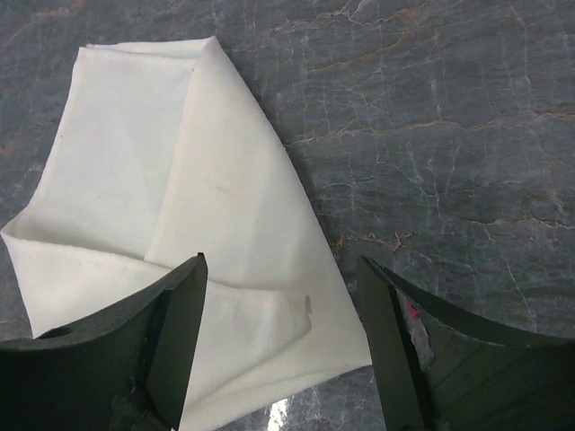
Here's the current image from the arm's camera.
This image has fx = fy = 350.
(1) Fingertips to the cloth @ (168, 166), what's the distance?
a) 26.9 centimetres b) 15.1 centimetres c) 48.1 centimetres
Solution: b) 15.1 centimetres
